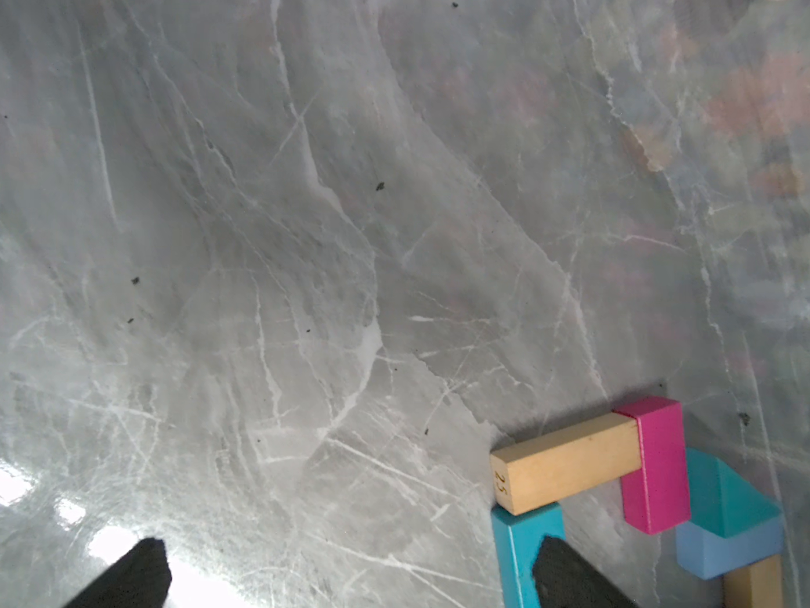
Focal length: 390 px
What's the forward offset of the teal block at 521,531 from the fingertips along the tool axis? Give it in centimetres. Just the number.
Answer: 6.1
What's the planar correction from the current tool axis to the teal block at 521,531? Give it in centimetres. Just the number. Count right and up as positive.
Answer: 7.4, -7.1
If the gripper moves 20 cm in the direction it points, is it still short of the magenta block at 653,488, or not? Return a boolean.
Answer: False
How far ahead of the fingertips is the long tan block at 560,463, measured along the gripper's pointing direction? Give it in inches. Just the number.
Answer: 3.0
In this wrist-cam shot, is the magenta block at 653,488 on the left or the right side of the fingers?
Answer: right
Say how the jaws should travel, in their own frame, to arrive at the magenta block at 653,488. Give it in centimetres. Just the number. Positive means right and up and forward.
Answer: 14.8, -6.6, 8.2
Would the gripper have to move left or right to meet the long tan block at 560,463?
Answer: right
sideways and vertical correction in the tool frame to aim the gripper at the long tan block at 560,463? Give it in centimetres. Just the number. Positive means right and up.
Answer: 9.4, -4.6
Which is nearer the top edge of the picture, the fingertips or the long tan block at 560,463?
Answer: The long tan block at 560,463
